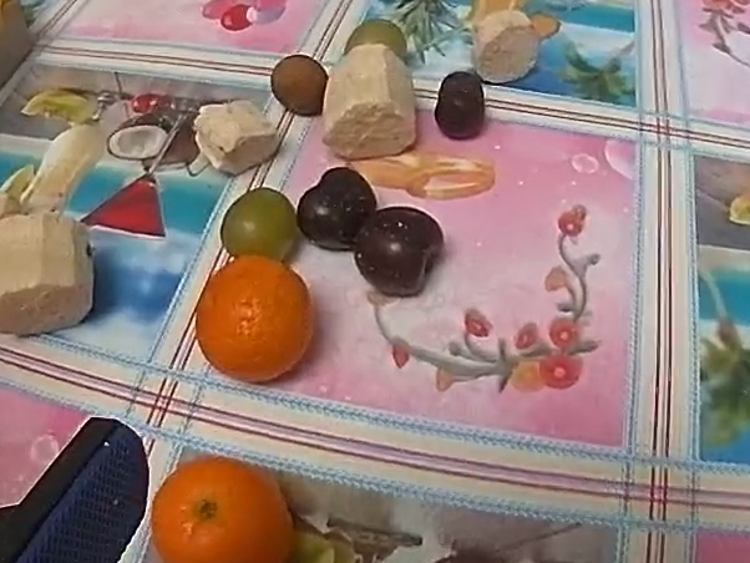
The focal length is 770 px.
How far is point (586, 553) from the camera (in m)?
0.185
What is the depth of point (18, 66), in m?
0.302
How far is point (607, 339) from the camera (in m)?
0.232
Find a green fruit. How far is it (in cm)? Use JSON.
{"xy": [261, 222], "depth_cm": 23.3}
